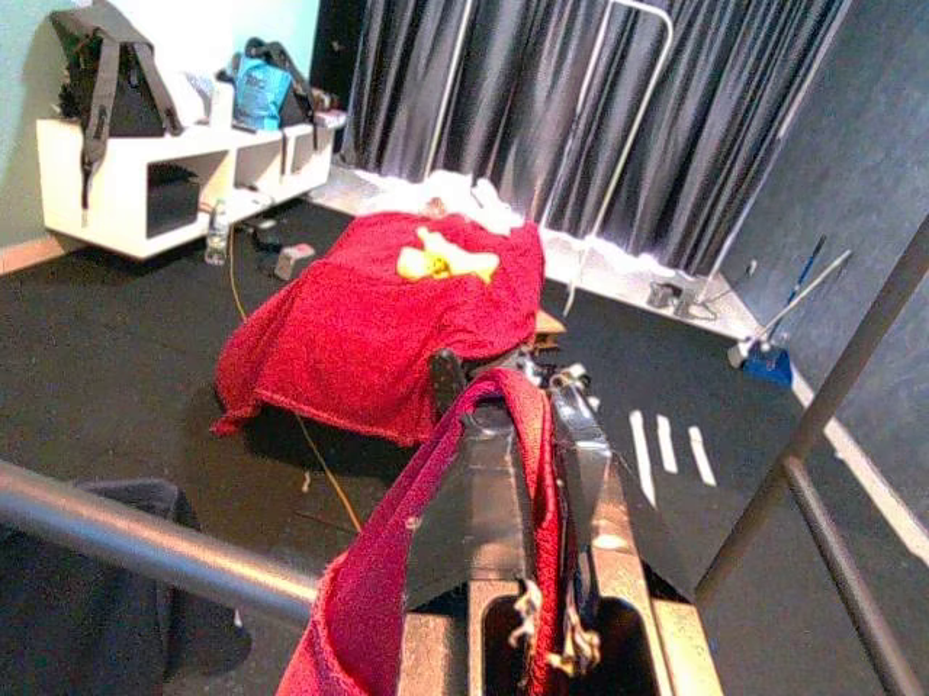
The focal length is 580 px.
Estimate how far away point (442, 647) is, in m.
0.061
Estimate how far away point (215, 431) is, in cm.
139.8
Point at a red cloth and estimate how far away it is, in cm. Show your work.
Pixel: (337, 348)
Edge pixels: (248, 319), (529, 336)
Apparent size = sqrt((529 - 248)^2 + (336 - 319)^2) = 282 px
Real size ≈ 63.8 cm
Distance = focal length * real size / apparent size = 580 * 63.8 / 282 = 131.2 cm
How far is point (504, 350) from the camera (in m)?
1.256
